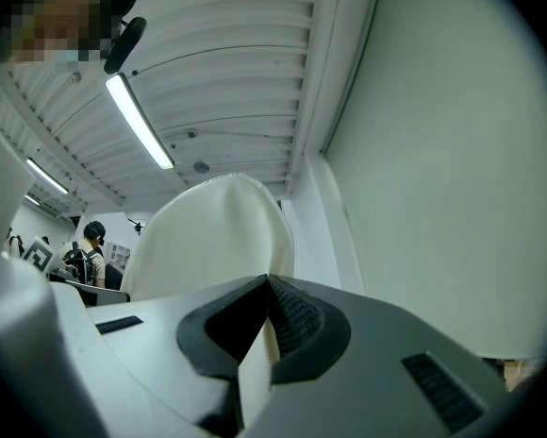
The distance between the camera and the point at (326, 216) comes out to 1.2 metres.
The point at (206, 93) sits 1.0 metres from the camera.
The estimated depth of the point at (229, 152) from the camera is 1.7 metres.
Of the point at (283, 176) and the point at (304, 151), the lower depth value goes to the point at (304, 151).
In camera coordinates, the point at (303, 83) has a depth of 1.0 metres.
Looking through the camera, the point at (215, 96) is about 1.0 metres away.
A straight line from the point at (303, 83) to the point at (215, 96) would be 0.9 metres long.
